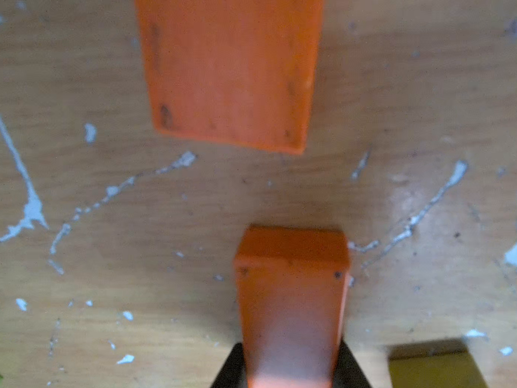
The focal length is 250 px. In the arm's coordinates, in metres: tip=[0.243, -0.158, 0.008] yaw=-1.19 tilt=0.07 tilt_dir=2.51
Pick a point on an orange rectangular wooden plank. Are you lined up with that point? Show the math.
Orange rectangular wooden plank: at (290, 280)
Going straight down, the gripper lands at: (285, 354)
Offset right in the image ≈ 0.002 m
Offset up in the image ≈ 0.045 m
Image right, in the arm's axes = (cos(yaw), sin(yaw)) = (cos(-1.19), sin(-1.19)) = (0.372, -0.928)
Image up, in the arm's axes = (-sin(yaw), cos(yaw)) = (0.928, 0.372)
Move = offset right × image right + offset up × image up = 0.002 × (0.372, -0.928) + 0.045 × (0.928, 0.372) = (0.043, 0.015) m
Target = tip + move = (0.243, -0.158) + (0.043, 0.015) = (0.286, -0.143) m
Length of the move = √(0.043² + 0.015²) = 0.046 m
Lined up (within 0.02 m)? 0.046 ≥ 0.02, so no
